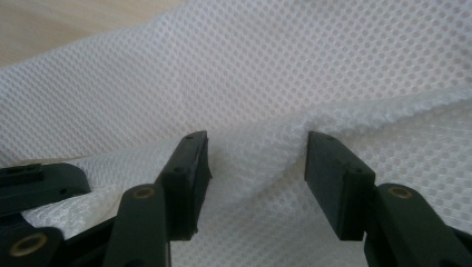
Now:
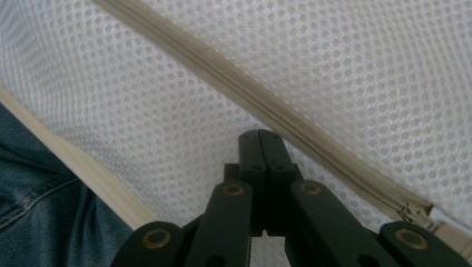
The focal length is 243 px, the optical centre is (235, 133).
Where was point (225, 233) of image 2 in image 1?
on the gripper
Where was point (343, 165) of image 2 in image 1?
out of view
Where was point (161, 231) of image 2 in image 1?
on the gripper
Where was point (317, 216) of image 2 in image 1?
on the gripper
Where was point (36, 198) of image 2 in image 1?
out of view
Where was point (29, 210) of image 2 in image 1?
out of view
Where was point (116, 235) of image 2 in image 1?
out of view
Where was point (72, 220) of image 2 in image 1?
out of view
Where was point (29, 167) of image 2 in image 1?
out of view
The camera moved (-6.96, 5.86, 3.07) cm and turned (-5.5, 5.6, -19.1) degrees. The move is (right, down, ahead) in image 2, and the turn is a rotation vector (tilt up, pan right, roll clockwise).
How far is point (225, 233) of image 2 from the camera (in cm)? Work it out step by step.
In image 1: it moves with the camera, so can't triangulate
Depth by eye ≈ 5.5 cm
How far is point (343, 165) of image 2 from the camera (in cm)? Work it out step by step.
In image 1: out of view, so can't triangulate
Depth by eye ≈ 10.0 cm
